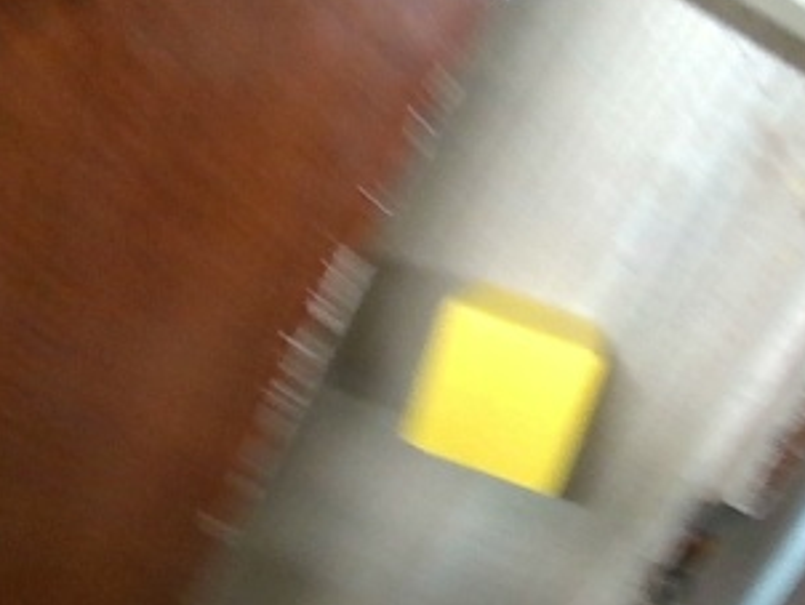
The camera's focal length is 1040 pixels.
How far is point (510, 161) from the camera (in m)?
0.349
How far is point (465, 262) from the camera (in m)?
0.360
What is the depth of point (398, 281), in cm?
36.3
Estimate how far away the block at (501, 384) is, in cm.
32.8
